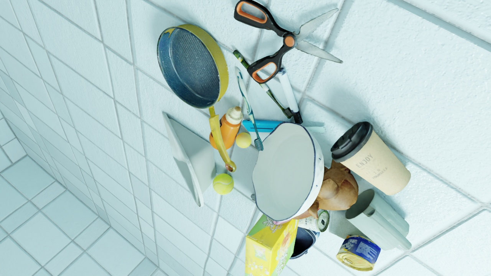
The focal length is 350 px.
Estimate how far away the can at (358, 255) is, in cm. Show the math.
Edge pixels: (341, 245), (376, 260)
Actual size across the view ~ 8.9 cm
Size in pixels = sqrt((376 - 341)**2 + (260 - 245)**2) = 38 px
Distance = focal length * actual size / size in pixels = 350 * 8.9 / 38 = 82.0 cm
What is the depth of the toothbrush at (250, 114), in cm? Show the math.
Edge pixels: (235, 67), (260, 150)
Actual size across the view ~ 19.2 cm
Size in pixels = sqrt((260 - 235)**2 + (150 - 67)**2) = 87 px
Distance = focal length * actual size / size in pixels = 350 * 19.2 / 87 = 77.2 cm
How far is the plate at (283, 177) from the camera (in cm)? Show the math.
Edge pixels: (286, 122), (286, 220)
Actual size across the view ~ 20.4 cm
Size in pixels = 220 - 122 = 98 px
Distance = focal length * actual size / size in pixels = 350 * 20.4 / 98 = 72.9 cm
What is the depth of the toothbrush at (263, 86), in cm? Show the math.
Edge pixels: (234, 49), (291, 117)
Actual size across the view ~ 18.7 cm
Size in pixels = sqrt((291 - 234)**2 + (117 - 49)**2) = 89 px
Distance = focal length * actual size / size in pixels = 350 * 18.7 / 89 = 73.5 cm
